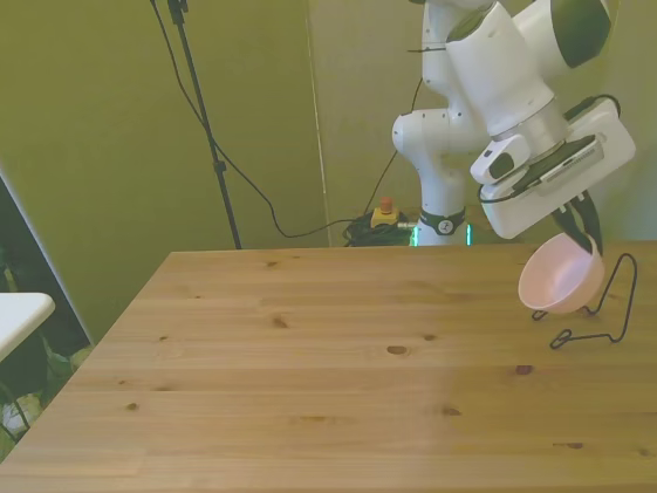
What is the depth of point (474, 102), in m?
0.555
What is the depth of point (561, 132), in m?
0.547
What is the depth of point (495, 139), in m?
0.573
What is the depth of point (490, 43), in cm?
51.0
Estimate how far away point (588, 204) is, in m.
0.606
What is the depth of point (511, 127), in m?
0.545
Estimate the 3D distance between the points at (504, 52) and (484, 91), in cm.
4.5
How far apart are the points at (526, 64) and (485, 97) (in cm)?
5.4
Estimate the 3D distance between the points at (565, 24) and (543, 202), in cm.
20.6
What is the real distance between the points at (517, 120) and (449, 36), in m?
0.126
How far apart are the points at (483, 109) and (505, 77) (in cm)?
4.5
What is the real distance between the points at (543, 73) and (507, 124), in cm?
10.4
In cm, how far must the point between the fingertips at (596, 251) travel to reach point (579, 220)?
5.9
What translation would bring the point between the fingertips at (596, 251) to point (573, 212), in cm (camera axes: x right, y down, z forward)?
-4.6, -4.9, -3.1
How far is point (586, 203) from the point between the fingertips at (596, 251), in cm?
7.6
